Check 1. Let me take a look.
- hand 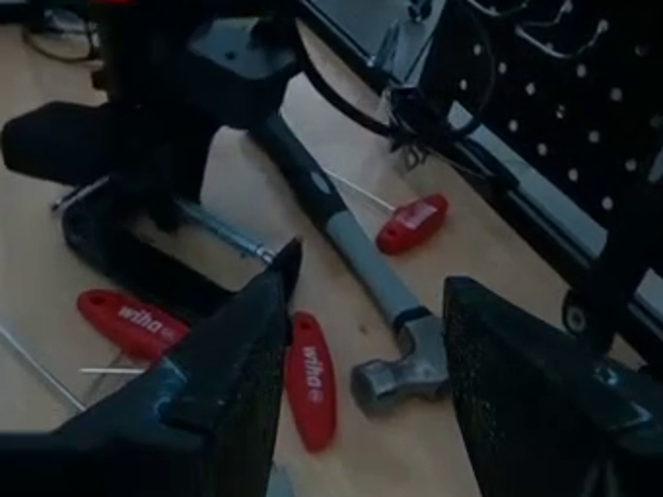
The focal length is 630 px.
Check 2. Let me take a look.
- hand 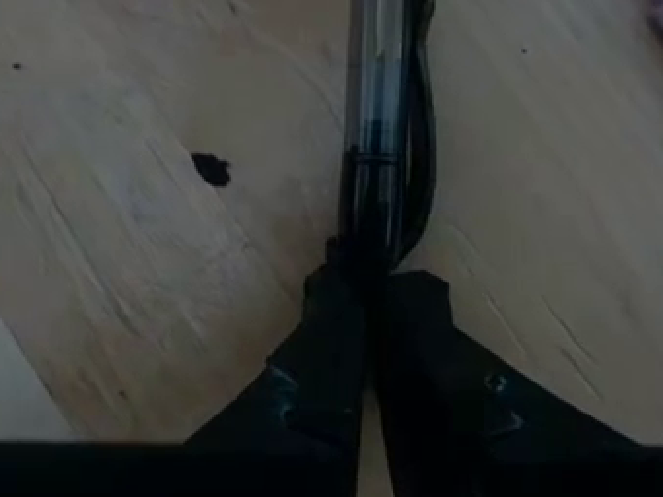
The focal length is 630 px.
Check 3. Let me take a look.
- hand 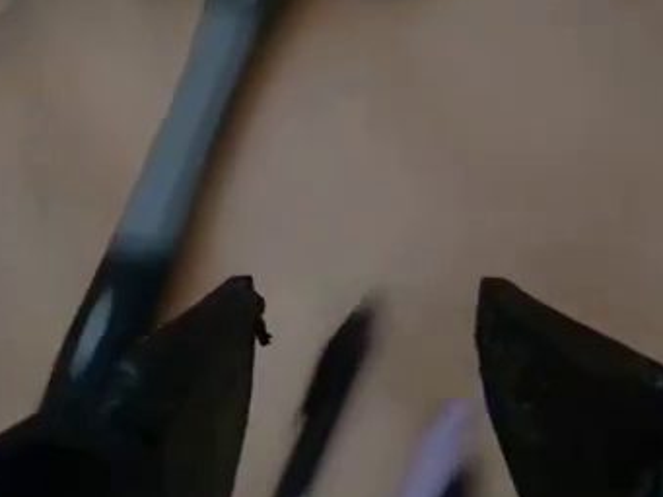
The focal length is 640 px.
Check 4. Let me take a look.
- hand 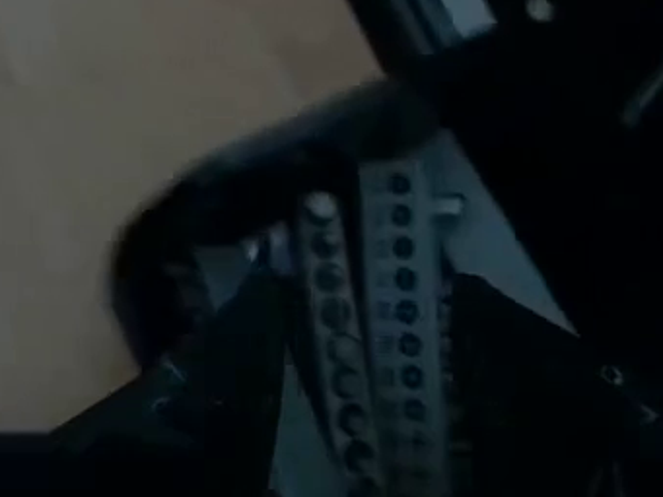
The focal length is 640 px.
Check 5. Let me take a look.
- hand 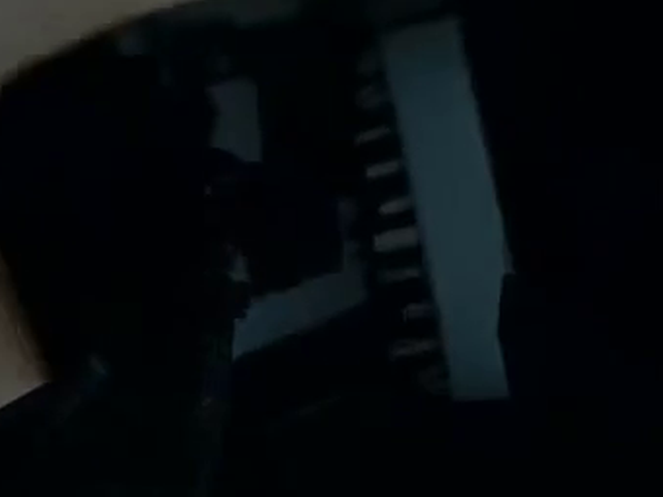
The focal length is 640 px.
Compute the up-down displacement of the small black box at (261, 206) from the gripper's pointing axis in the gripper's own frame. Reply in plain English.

In the end effector frame, the vertical misalignment between the approach axis and the small black box at (261, 206) is 0.7 cm up.

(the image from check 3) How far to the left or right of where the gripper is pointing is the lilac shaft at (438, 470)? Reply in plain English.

To line the gripper up with the lilac shaft at (438, 470), it needs to move 2.9 cm right.

